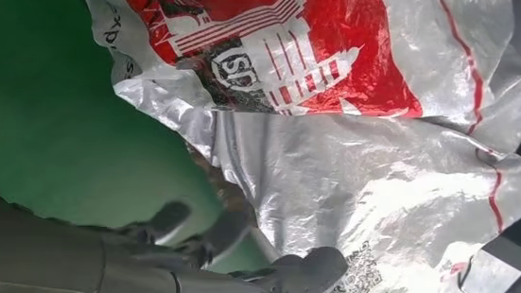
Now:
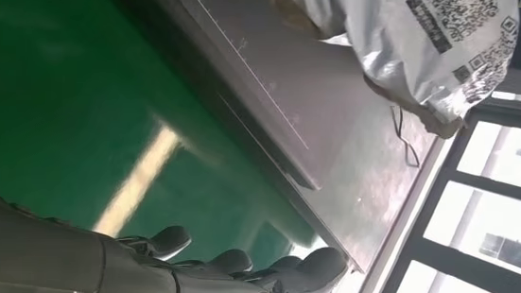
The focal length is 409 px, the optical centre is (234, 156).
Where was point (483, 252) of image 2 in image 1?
out of view
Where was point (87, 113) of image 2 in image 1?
[77, 196]
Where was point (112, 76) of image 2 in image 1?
[121, 160]
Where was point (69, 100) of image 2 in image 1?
[59, 178]
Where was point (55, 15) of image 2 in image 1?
[68, 83]
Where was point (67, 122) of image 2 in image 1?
[49, 201]
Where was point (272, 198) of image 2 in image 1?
out of view
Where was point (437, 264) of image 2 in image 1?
out of view
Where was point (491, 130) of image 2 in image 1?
out of view
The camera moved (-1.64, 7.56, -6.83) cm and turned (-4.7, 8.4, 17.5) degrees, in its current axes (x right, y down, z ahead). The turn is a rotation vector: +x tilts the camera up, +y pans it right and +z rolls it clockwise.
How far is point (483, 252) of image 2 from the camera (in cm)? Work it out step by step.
Same point in image 1: out of view, so can't triangulate
Estimated depth ≈ 298.0 cm
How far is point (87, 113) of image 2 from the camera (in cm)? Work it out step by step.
Same point in image 1: (77, 196)
Lens distortion: small
Without the rotation = (77, 196) rotated by (4.7, -8.4, -17.5) degrees = (22, 222)
Disparity in y = 222 - 113 = 109 px
Pixels from centre = 222 - 156 = 66 px
Depth = (focal length · move down - pixels from centre · move ahead) / disparity = (409 · 7.56 - 66 · (-6.83)) / 109 = (3092.04 - (-450.78)) / 109 = 3542.82 / 109 = 32.5 cm
